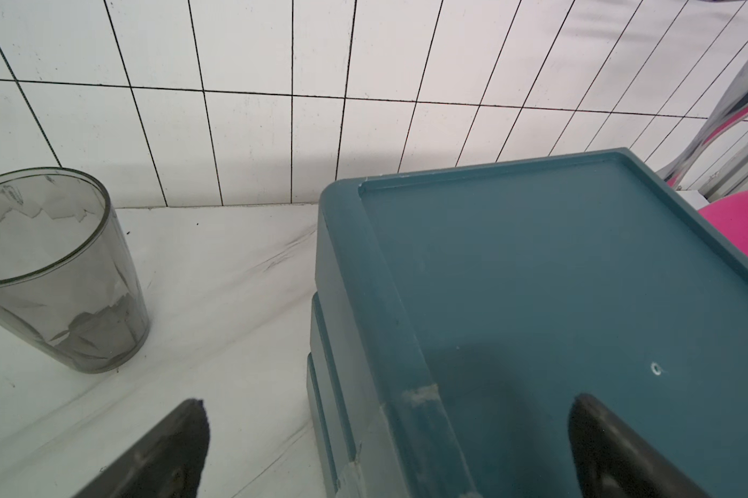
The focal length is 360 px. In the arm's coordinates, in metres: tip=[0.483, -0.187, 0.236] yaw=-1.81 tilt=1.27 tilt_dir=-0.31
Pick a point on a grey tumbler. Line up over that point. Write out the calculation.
Grey tumbler: pixel (21, 243)
Spot straight below the gripper: (373, 419)
Error right in the picture ≈ -0.214 m
Error up in the picture ≈ 0.121 m
Picture right, in the arm's axes = (cos(yaw), sin(yaw)) = (cos(-1.81), sin(-1.81)) = (-0.237, -0.972)
Picture up, in the arm's axes = (-sin(yaw), cos(yaw)) = (0.972, -0.237)
Move = error right * picture right + error up * picture up = -0.214 * (-0.237, -0.972) + 0.121 * (0.972, -0.237) = (0.168, 0.179) m
Target = tip + move = (0.483, -0.187) + (0.168, 0.179) = (0.651, -0.008) m
Distance to move = sqrt(0.168^2 + 0.179^2) = 0.245 m
Lined up to begin with (within 0.02 m)? 0.245 >= 0.02, so no
